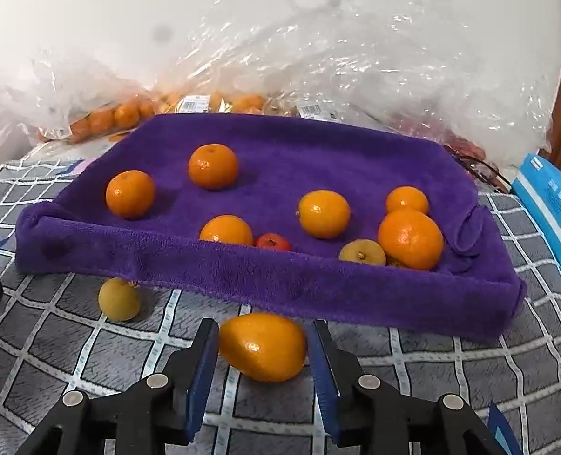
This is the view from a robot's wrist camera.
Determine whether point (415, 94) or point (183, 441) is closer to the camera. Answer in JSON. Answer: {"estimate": "point (183, 441)"}
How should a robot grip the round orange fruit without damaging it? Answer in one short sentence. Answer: Hold it gently from both sides with just enough force to keep it from slipping.
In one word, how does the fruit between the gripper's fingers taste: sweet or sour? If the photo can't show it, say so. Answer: Unknown
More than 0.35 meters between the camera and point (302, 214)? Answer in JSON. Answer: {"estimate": false}
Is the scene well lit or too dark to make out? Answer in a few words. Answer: Well lit
